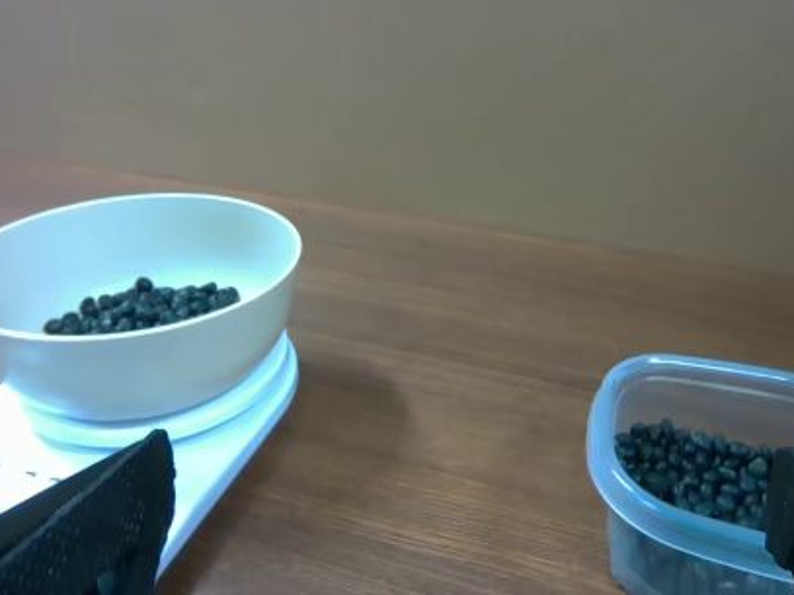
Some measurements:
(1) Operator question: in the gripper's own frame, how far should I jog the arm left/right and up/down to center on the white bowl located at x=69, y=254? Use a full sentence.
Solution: The in-plane displacement from the gripper axis to the white bowl located at x=69, y=254 amounts to 24.7 centimetres left and 9.0 centimetres down.
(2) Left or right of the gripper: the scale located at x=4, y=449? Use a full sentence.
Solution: Measured against the claw, the scale located at x=4, y=449 lies left.
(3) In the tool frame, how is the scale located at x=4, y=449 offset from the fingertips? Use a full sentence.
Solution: The TCP reaches the scale located at x=4, y=449 after a tool-frame translation of 23.4 centimetres left, 14.8 centimetres down and 16.3 centimetres forward.
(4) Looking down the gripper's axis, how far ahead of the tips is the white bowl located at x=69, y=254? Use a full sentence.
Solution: For the fingertips to be even with the white bowl located at x=69, y=254, the arm must advance 26.3 centimetres.
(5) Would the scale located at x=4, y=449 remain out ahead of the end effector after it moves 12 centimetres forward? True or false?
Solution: True.
